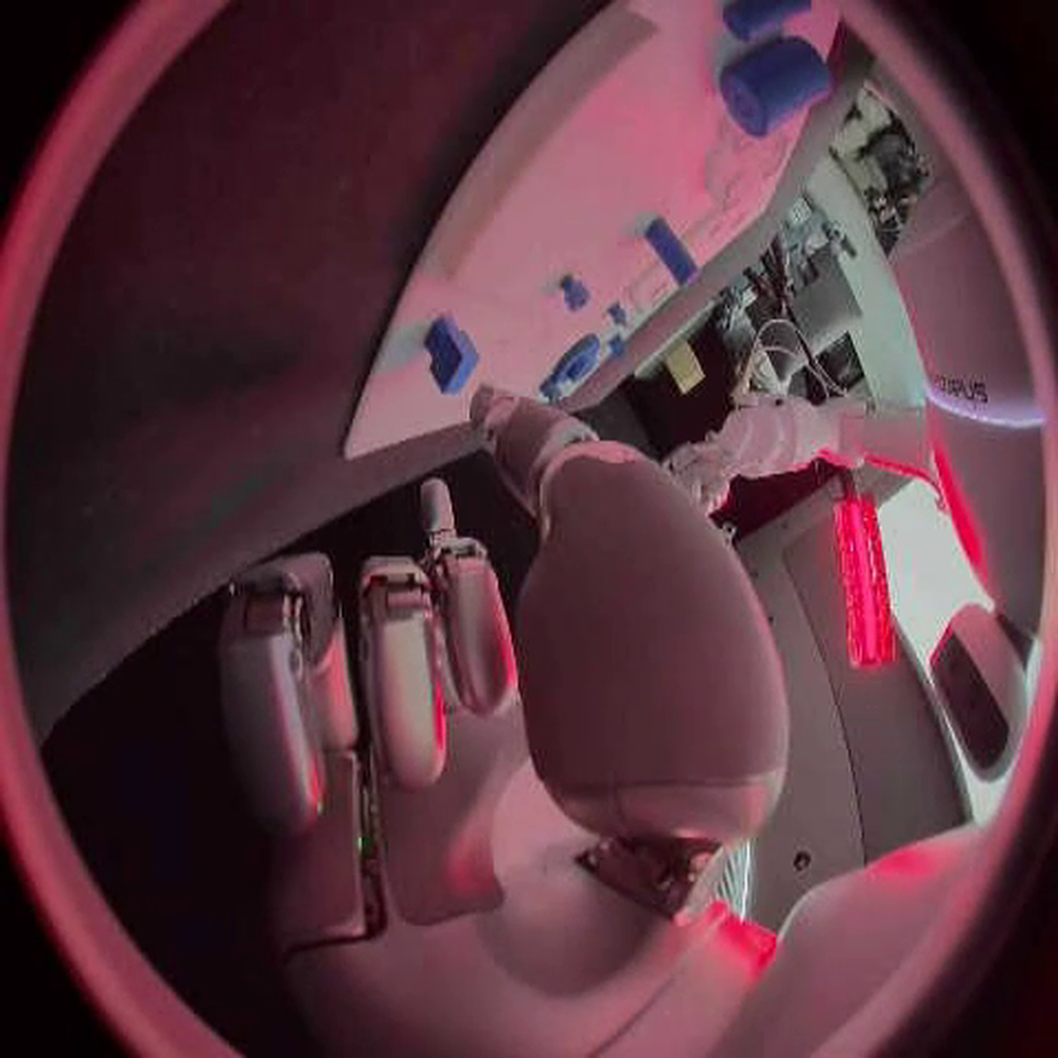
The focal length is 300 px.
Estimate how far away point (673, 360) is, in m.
1.778
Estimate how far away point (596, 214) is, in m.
0.108
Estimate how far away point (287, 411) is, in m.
0.106
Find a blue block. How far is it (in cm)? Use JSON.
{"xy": [452, 358], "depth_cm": 12.3}
